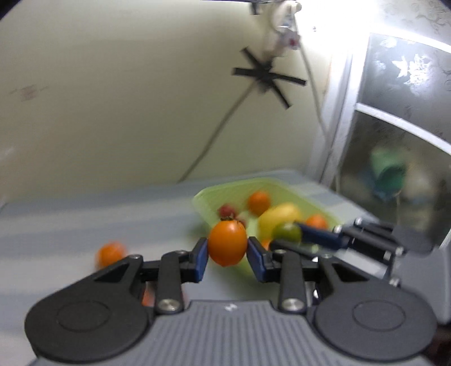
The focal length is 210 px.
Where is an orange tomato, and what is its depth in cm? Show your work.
Location: (227, 242)
Endpoints: (227, 220), (228, 266)
Span in the image = sqrt((228 - 227)^2 + (266 - 220)^2) = 46 px
Actual span ≈ 3.2 cm
Distance = focal length * actual span / span in the image = 210 * 3.2 / 46 = 14.6 cm
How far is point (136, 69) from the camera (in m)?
0.300
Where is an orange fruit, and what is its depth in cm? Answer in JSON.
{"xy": [110, 253], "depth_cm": 20.3}
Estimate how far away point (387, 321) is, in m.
0.041
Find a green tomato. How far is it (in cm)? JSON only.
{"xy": [287, 233], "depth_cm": 18.4}
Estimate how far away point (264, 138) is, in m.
0.527
